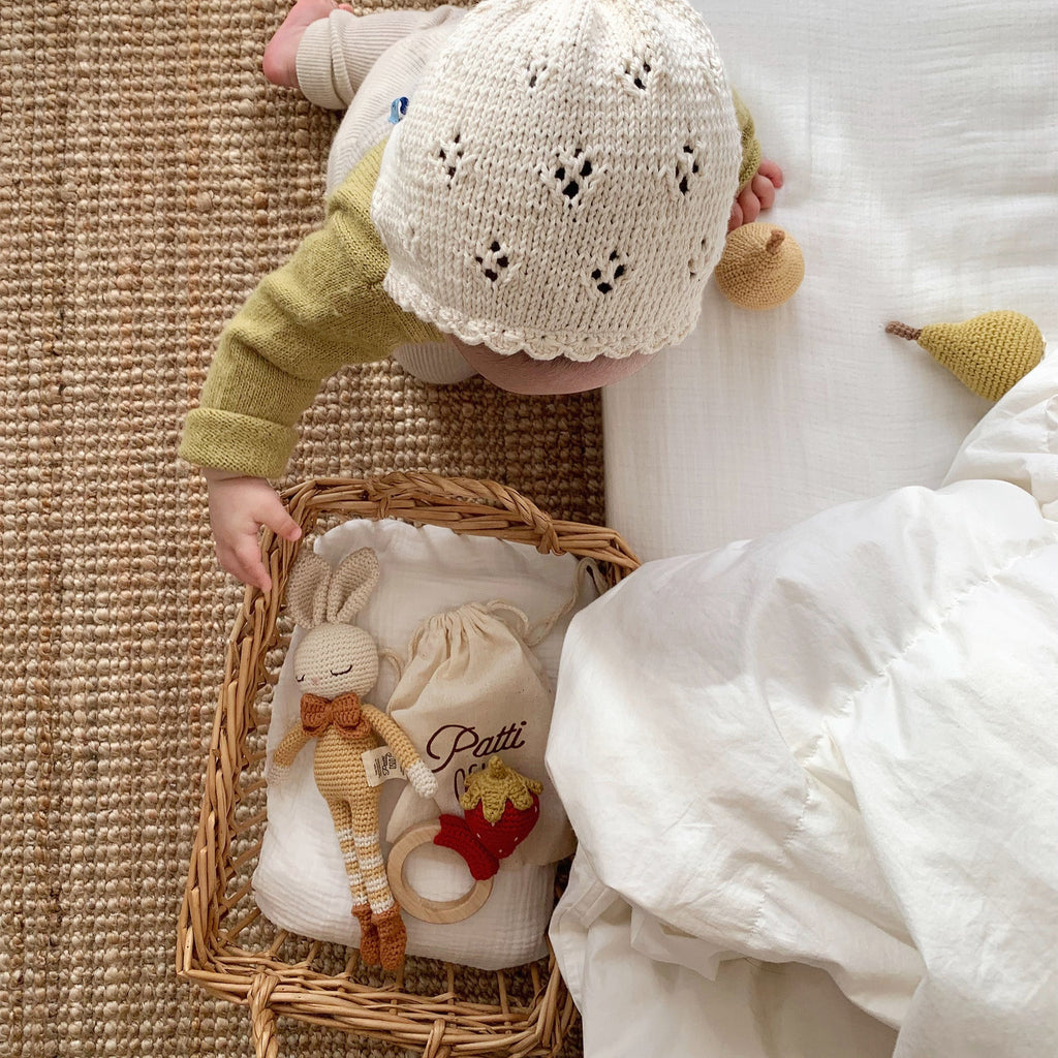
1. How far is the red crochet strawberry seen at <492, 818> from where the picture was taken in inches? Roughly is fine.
36 inches
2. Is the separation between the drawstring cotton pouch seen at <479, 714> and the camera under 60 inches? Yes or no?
yes
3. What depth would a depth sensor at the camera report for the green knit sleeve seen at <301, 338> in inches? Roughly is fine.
34 inches
